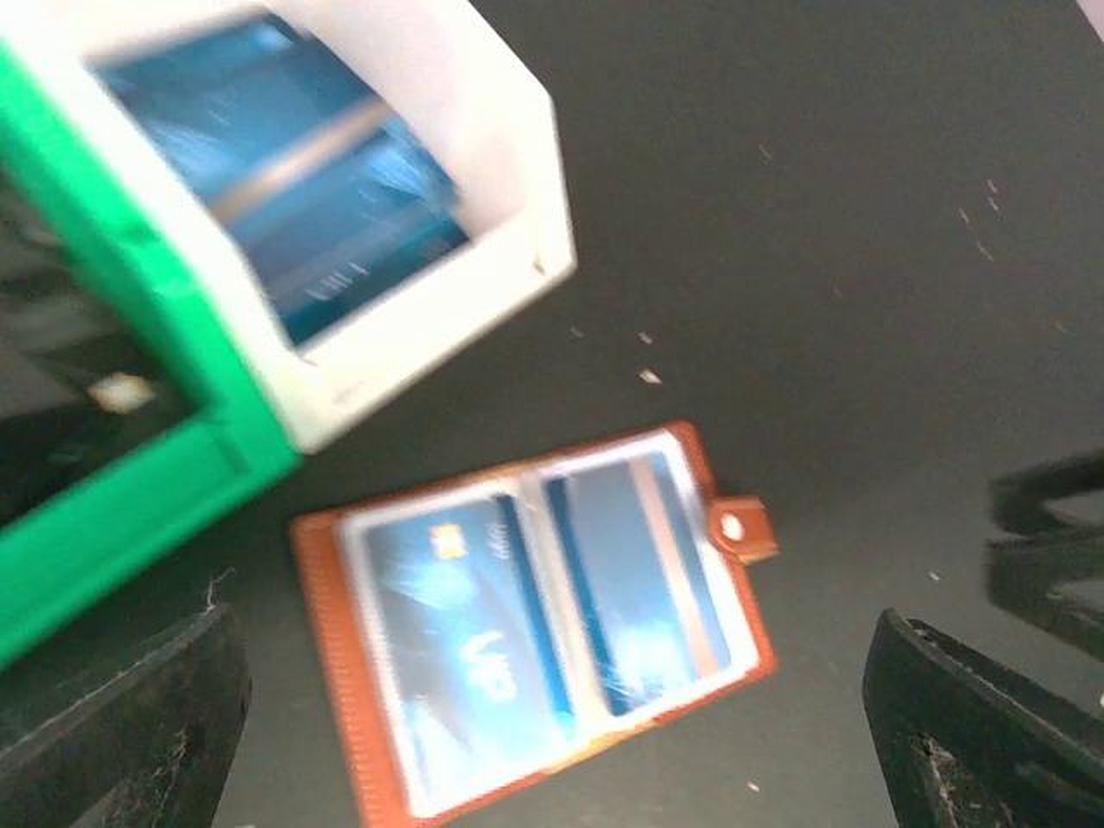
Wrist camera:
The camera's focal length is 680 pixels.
1. x, y, z in cm of the blue card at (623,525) relative to the camera (x right, y down, z forward)?
(2.6, 3.9, 25.0)
